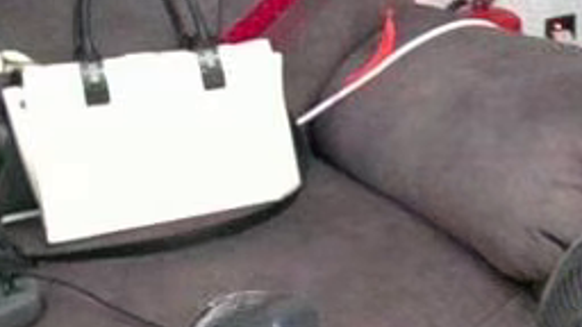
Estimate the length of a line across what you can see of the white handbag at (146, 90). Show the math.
True size ≈ 28.7 cm
Edges: (8, 113), (281, 68)
Apparent size = √((281 - 8)² + (113 - 68)²) = 277 px
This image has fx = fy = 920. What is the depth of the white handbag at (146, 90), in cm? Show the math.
Distance from the camera = focal length · true size / apparent size = 920 · 28.7 / 277 = 95.3 cm
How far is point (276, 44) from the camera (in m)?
1.080
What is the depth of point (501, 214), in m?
0.841
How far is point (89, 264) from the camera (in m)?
0.884
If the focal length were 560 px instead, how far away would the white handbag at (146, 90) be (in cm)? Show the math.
Distance from the camera = focal length · true size / apparent size = 560 · 28.7 / 277 = 58.0 cm
